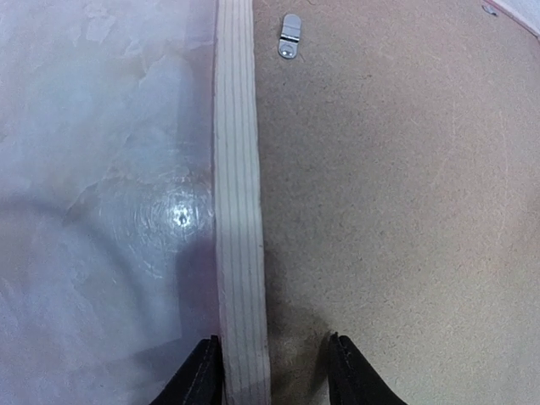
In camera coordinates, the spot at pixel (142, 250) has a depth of 3.9 inches.
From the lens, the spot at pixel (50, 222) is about 3.6 inches away.
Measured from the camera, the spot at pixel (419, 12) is 5.7 inches away.
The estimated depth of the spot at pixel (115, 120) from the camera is 4.1 inches.
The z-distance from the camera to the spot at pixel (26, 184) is 3.6 inches.
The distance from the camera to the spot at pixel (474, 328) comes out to 4.4 inches.
